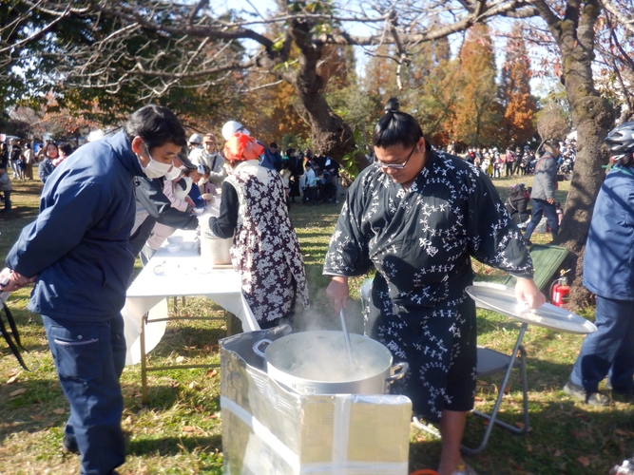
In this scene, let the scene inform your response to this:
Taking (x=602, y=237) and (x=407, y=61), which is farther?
(x=407, y=61)

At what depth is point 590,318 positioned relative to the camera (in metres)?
5.03

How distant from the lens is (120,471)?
9.40 feet

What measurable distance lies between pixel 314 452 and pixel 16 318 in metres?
4.58

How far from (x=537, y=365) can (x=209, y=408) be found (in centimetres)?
257

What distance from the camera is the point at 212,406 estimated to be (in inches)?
142

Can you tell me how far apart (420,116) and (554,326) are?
1549 cm

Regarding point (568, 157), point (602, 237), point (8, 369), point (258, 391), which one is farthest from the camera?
point (568, 157)

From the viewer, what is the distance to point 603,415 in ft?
11.1

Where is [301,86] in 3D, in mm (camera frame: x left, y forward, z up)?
(143, 4953, 1421)

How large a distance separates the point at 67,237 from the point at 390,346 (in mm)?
1536

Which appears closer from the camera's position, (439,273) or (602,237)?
(439,273)

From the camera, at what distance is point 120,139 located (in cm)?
236

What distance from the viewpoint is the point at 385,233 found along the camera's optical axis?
2.46m

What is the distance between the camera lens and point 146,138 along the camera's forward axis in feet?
7.72

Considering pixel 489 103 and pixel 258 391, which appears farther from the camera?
pixel 489 103

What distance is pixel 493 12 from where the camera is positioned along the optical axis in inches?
177

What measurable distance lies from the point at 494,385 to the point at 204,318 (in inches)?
92.8

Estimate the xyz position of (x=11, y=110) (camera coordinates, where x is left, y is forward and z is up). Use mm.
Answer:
(18584, 31984, 7729)

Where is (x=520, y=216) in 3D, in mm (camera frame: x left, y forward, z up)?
(-3834, 9898, 403)

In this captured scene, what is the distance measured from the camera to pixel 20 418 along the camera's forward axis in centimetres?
345

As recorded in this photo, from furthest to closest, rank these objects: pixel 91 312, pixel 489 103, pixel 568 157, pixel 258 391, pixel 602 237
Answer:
pixel 489 103
pixel 568 157
pixel 602 237
pixel 91 312
pixel 258 391

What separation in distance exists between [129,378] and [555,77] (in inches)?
327
